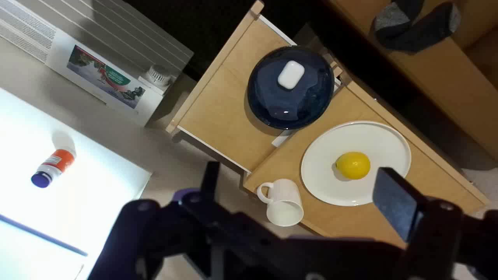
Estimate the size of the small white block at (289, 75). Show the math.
Real size ≈ 6.2 cm
Edges: (283, 86), (298, 63)
Size in pixels = √((298 - 283)² + (86 - 63)²) = 27 px
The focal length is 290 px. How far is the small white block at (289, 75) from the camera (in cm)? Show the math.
Distance from the camera = focal length · real size / size in pixels = 290 · 6.2 / 27 = 66.6 cm
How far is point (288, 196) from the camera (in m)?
0.729
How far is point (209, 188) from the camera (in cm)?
12.7
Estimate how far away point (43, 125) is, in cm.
67.5
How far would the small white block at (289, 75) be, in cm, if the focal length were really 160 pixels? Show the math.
Distance from the camera = focal length · real size / size in pixels = 160 · 6.2 / 27 = 36.7 cm
